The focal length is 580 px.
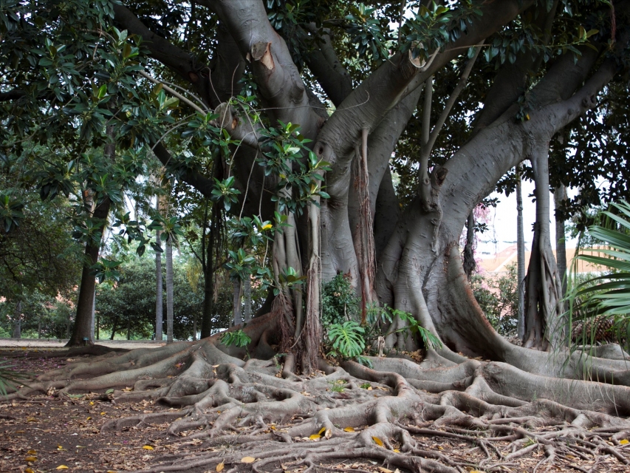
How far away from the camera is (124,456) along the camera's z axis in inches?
155

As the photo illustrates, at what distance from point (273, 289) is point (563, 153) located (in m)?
7.11

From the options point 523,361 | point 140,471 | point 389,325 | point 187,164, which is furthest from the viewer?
point 389,325

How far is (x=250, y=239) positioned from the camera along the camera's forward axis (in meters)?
4.99

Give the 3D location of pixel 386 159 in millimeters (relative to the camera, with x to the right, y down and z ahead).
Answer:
(982, -1057, 7932)

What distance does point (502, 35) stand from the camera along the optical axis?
6512 millimetres

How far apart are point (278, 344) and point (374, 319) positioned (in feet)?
4.03

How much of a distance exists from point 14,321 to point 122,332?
448 cm

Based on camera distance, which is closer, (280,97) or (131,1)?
(280,97)

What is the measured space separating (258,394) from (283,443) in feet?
3.87

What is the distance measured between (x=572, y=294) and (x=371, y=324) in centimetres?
460

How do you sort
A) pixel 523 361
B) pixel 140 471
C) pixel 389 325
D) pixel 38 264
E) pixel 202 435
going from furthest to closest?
1. pixel 38 264
2. pixel 389 325
3. pixel 523 361
4. pixel 202 435
5. pixel 140 471

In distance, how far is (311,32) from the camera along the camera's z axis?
845 cm

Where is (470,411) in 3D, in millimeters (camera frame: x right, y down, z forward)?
(1402, 1571, 5204)

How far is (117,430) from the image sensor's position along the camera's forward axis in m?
4.64

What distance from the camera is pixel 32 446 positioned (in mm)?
4176

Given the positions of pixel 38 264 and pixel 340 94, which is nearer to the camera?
pixel 340 94

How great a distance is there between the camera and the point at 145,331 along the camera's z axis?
82.4 ft

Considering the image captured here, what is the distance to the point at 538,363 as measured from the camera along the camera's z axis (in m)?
6.09

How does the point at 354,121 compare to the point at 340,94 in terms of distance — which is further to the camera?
the point at 340,94

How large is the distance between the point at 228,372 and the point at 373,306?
6.51 feet

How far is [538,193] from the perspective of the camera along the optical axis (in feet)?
26.2

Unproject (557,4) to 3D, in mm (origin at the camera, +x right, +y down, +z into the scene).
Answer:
(3073, -2937, 7338)
